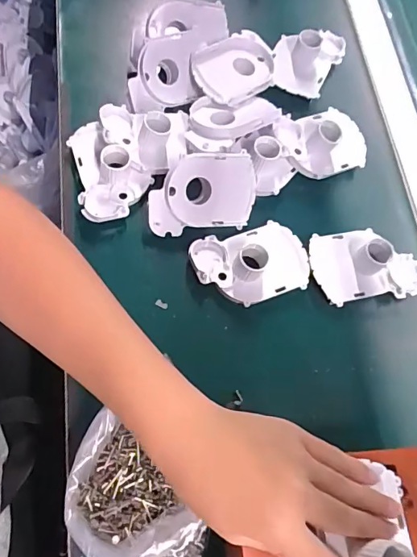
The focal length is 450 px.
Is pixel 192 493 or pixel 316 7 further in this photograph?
pixel 316 7

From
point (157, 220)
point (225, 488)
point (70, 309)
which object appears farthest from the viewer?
point (157, 220)

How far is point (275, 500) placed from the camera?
23.2 centimetres

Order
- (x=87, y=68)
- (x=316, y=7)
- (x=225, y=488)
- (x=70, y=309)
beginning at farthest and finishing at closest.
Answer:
1. (x=316, y=7)
2. (x=87, y=68)
3. (x=70, y=309)
4. (x=225, y=488)

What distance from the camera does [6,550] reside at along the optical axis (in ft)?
1.296

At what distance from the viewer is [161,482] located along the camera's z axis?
1.039ft

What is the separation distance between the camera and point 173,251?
1.338 ft

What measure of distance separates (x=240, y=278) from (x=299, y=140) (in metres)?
0.153

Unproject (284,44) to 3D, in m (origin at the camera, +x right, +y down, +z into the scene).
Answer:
(0.082, -0.257, 0.514)

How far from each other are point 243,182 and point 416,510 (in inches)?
11.13

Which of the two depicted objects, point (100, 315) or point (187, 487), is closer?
point (187, 487)

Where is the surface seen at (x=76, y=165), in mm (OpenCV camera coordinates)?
(-123, -104, 416)

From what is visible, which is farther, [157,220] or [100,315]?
[157,220]

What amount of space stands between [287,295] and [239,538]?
0.213m

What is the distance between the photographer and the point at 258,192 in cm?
44.2

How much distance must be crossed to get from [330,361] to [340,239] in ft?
0.378

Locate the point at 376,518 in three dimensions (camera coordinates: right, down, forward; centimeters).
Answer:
(9.9, 14.3, 27.3)

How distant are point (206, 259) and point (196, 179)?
73mm

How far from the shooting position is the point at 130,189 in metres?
0.413

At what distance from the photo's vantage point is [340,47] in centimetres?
51.0

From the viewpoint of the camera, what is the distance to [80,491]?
12.09 inches

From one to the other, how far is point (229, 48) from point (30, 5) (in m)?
0.422

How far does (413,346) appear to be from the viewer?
1.415 ft
